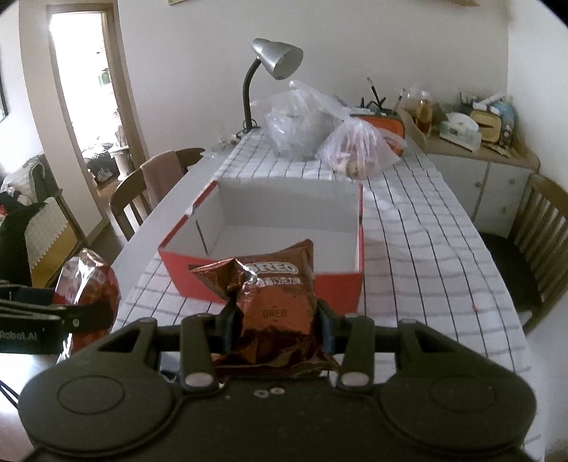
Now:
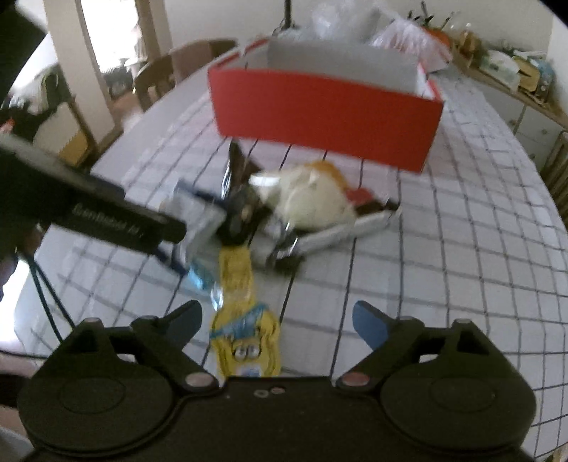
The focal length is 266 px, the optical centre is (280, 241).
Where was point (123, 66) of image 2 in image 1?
[106, 153]
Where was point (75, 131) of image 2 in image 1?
[64, 224]
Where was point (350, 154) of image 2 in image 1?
hidden
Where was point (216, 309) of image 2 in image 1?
hidden
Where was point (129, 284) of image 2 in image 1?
hidden
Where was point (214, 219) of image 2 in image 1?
hidden
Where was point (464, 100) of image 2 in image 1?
[419, 193]
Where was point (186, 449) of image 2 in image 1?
on the gripper
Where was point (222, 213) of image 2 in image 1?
hidden
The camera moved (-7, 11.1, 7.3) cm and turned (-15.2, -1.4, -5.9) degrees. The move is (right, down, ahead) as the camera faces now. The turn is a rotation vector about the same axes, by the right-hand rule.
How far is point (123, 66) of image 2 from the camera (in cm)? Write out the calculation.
In image 1: (106, 153)
Lens distortion: too large to triangulate
Depth ≈ 227.4 cm
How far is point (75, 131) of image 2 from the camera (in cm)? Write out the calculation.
In image 1: (64, 224)
Lens distortion: too large to triangulate
Depth ≈ 131.1 cm
